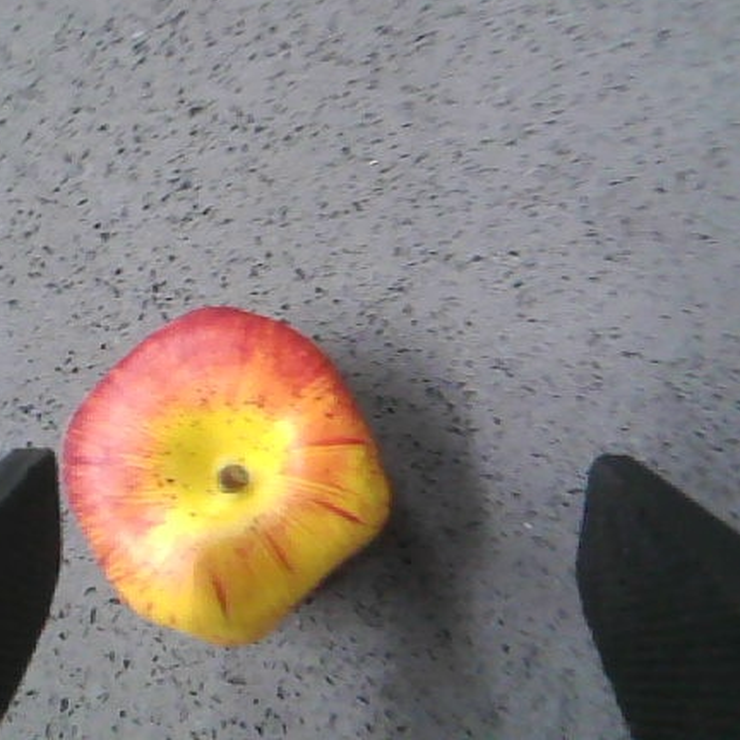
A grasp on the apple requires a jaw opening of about 61 mm.
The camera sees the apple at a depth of 175 mm.
